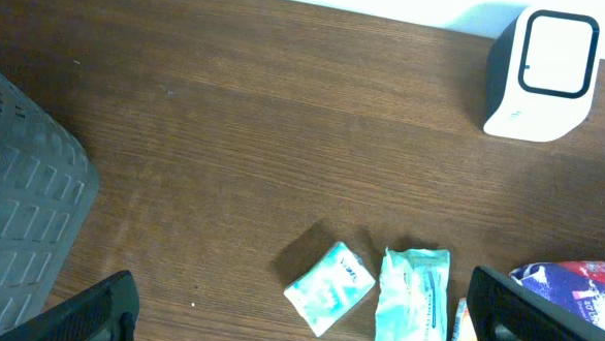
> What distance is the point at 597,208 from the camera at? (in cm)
Approximately 37.8 cm
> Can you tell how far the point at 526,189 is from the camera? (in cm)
Approximately 38.2 cm
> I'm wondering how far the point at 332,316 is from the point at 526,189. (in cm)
Approximately 26.6 cm
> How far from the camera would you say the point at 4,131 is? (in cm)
Approximately 22.4 cm
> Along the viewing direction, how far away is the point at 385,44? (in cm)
Approximately 43.5 cm
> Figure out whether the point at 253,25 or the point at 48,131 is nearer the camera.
The point at 48,131
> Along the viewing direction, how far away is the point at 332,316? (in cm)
Approximately 31.2 cm
